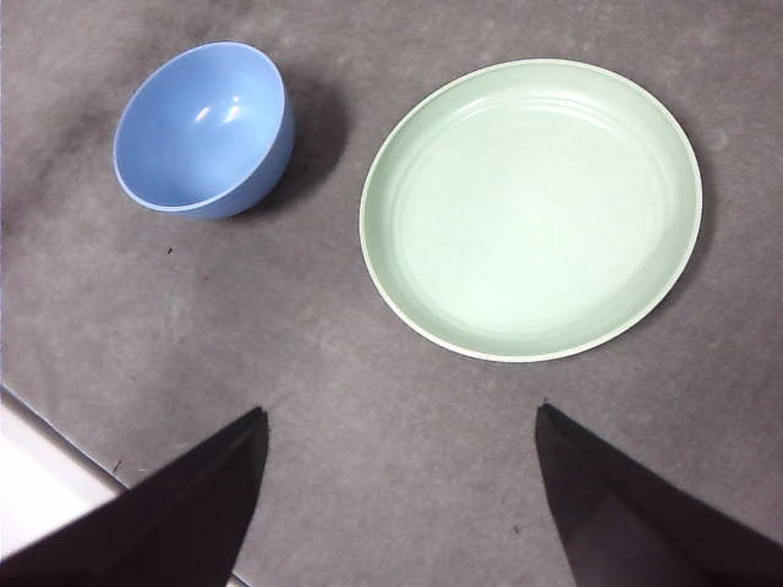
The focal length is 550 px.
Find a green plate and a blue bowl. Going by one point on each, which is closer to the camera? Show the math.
Green plate: at (531, 213), depth ≈ 35.0 cm
Blue bowl: at (204, 131), depth ≈ 43.1 cm
Compare the depths: 35.0 < 43.1
Closer: green plate
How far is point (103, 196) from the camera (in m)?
0.465
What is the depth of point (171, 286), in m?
0.414
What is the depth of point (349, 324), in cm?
36.5
